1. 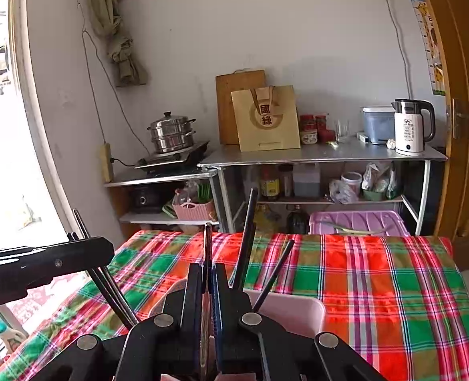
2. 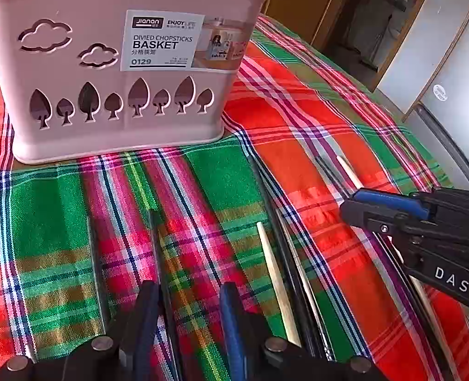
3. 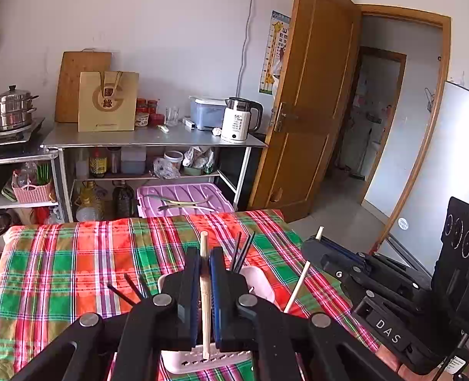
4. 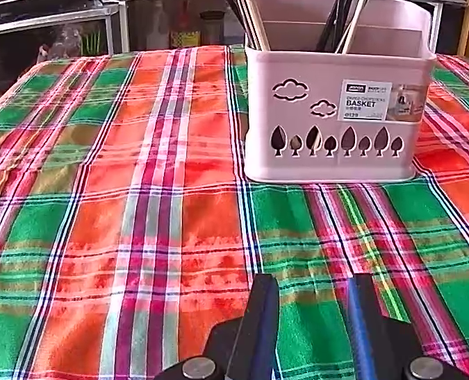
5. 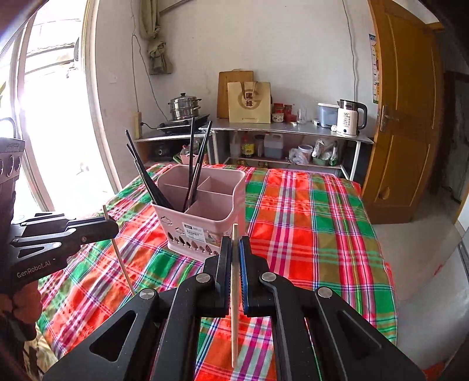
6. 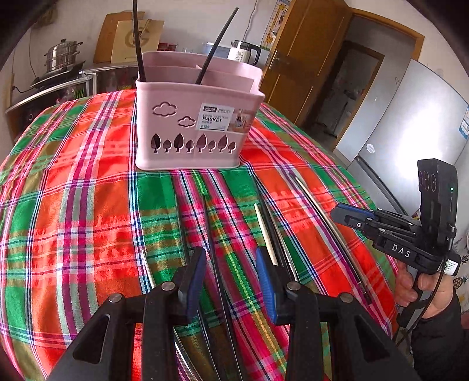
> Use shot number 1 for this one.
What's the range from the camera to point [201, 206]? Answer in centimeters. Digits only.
123
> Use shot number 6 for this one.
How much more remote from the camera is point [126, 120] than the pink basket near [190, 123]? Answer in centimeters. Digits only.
8
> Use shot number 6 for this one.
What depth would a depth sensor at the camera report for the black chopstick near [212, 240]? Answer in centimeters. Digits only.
17
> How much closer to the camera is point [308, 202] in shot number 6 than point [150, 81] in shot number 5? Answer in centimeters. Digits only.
108
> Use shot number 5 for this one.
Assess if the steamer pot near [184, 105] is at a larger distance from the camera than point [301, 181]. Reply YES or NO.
YES
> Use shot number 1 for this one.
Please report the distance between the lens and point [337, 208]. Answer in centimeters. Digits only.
137
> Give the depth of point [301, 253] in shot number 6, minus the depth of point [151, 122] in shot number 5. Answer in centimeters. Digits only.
-130
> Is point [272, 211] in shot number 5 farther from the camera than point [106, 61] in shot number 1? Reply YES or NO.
NO
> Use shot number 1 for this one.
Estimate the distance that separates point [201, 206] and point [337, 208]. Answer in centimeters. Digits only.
79
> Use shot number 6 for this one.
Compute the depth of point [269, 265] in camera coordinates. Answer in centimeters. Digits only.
10
